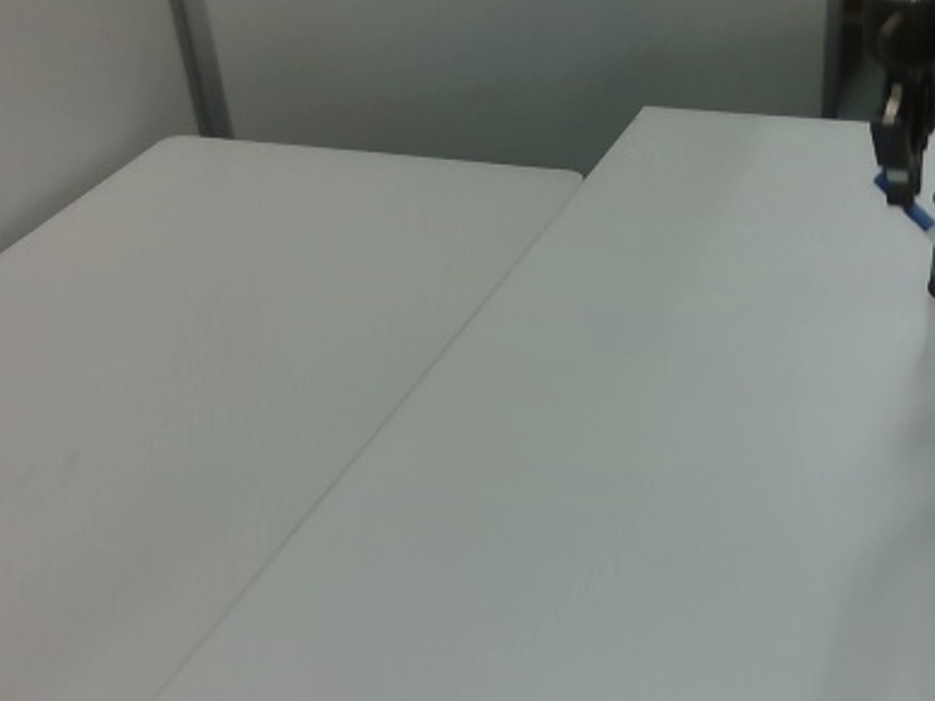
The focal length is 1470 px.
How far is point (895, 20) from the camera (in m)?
1.133
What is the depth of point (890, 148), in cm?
117.7
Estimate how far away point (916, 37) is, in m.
1.132
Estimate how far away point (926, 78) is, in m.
1.192
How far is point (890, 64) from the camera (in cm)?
115.2
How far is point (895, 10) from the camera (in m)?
1.129
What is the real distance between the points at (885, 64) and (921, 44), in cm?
3.2
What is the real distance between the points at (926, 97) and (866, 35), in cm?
6.9
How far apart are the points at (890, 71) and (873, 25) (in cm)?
3.7
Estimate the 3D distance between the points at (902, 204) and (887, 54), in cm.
13.8
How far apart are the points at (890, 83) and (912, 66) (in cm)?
2.2
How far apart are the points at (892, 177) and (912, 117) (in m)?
0.057
